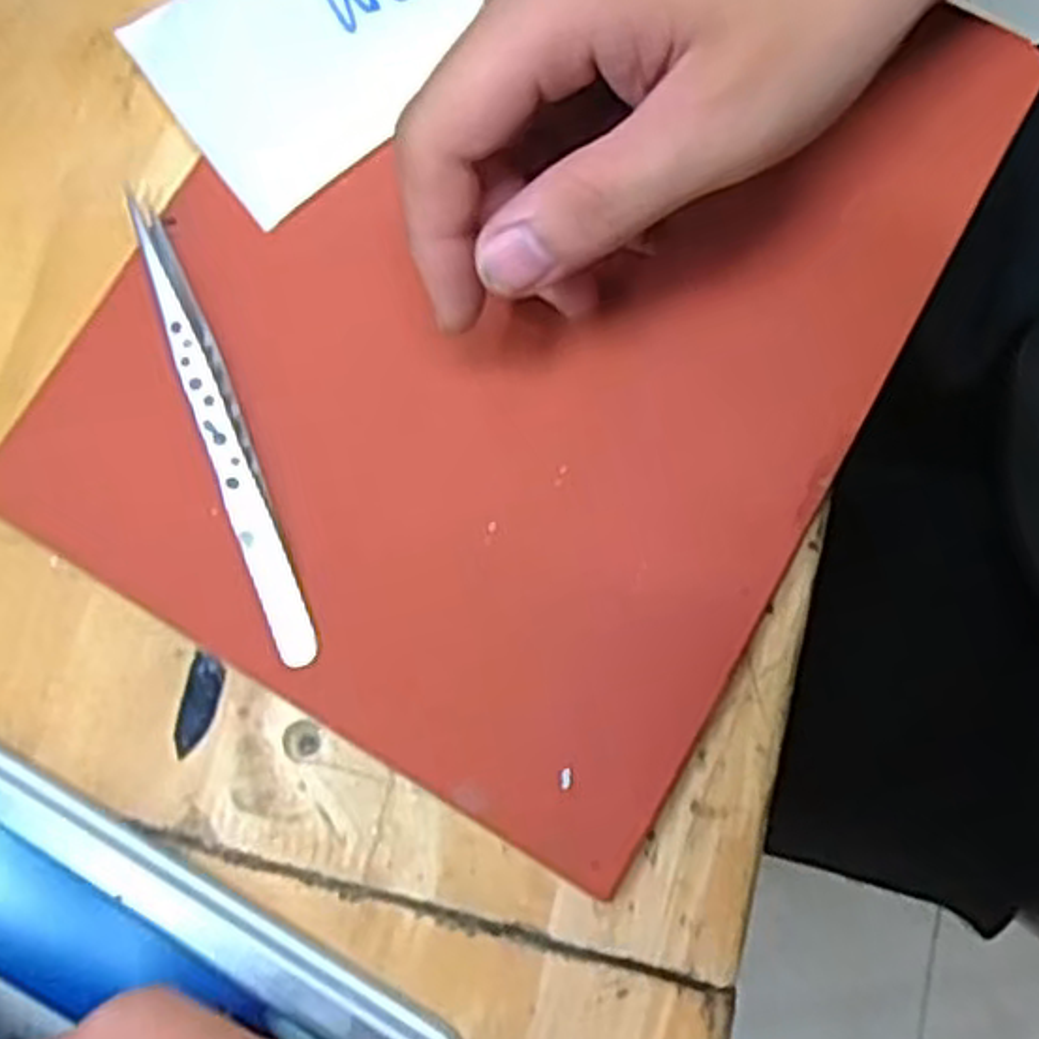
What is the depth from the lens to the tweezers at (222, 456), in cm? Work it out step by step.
Edge pixels: (139, 199), (308, 670)
Physical size across the line of sight ~ 13.1 cm
Size in the image = sqrt((308 - 139)**2 + (670 - 199)**2) = 500 px
Focal length ~ 1110 px
Depth = focal length * physical size / size in the image = 1110 * 13.1 / 500 = 29.1 cm
